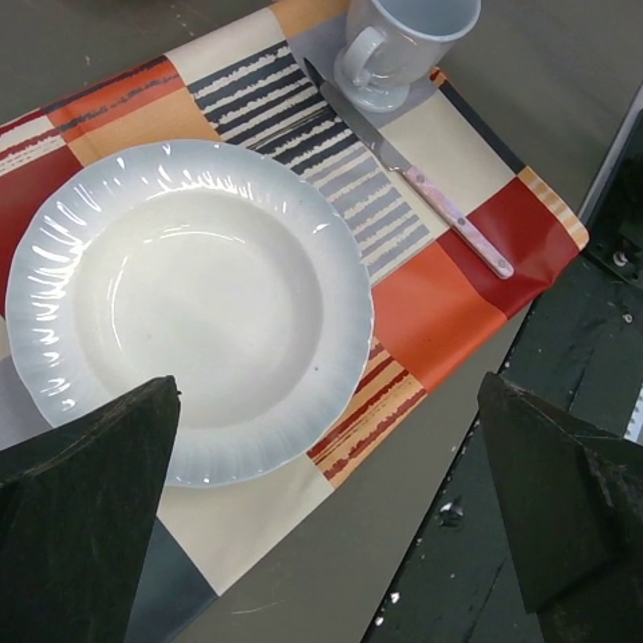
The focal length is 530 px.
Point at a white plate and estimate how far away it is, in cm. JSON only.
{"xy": [186, 260], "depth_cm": 33.6}
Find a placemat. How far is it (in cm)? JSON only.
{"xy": [237, 87], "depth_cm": 38.4}
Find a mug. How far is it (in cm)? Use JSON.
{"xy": [398, 39], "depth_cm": 33.3}
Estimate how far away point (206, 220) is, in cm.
34.0
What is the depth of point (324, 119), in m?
0.402
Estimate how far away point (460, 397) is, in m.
0.384
